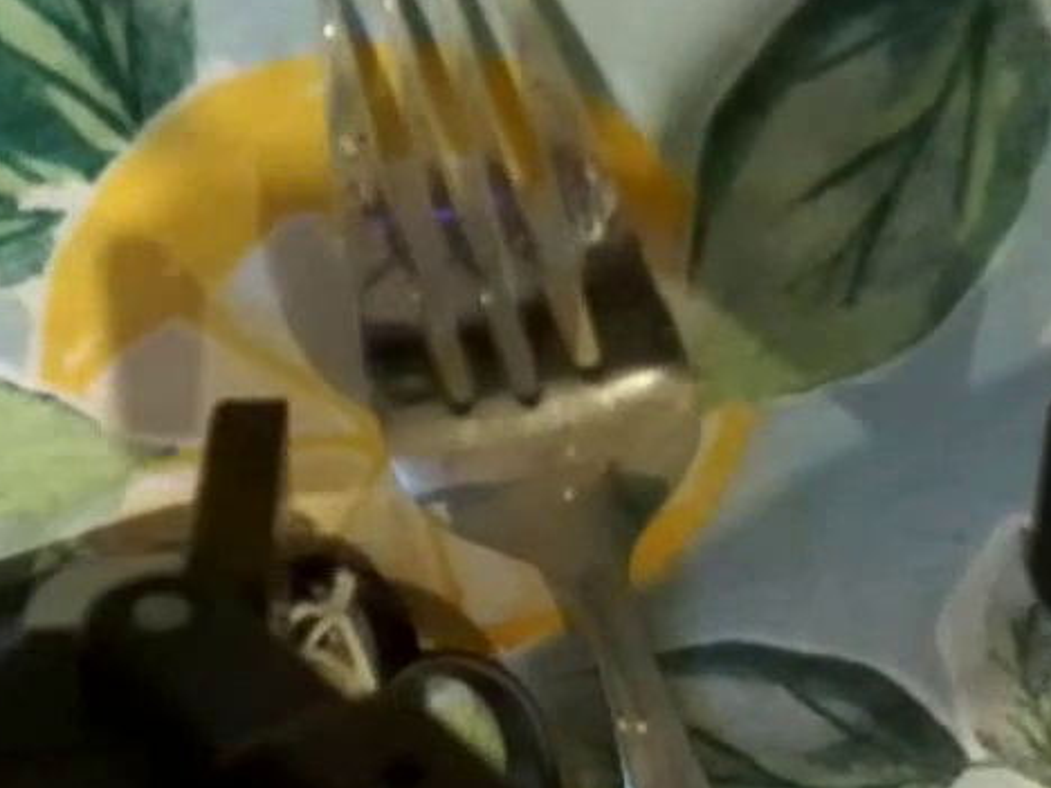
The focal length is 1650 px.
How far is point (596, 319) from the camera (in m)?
0.16
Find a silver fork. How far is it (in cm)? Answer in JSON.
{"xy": [533, 389], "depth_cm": 15.8}
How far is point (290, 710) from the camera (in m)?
0.10
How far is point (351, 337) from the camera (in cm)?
17.1
